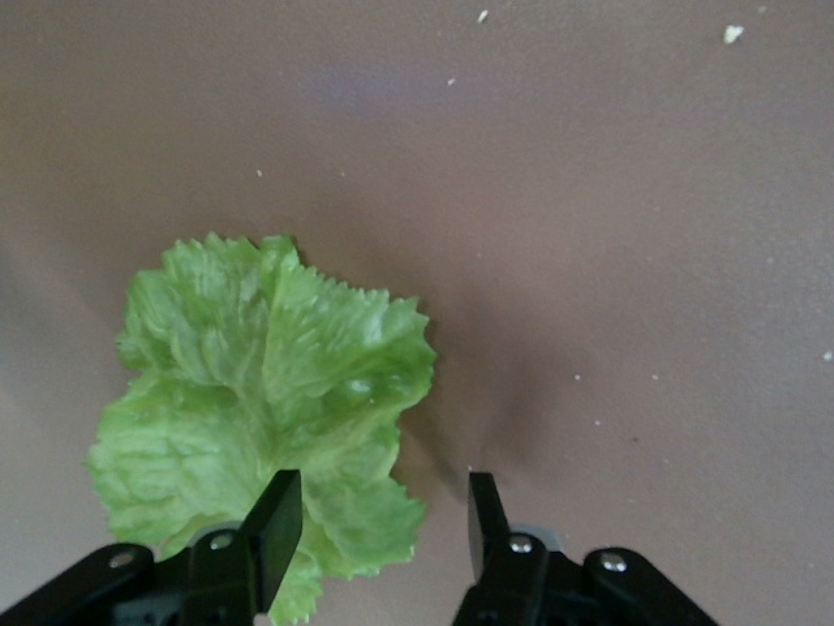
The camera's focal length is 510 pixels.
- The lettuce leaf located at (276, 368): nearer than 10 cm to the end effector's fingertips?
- Yes.
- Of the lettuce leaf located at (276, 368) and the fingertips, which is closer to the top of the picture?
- The lettuce leaf located at (276, 368).
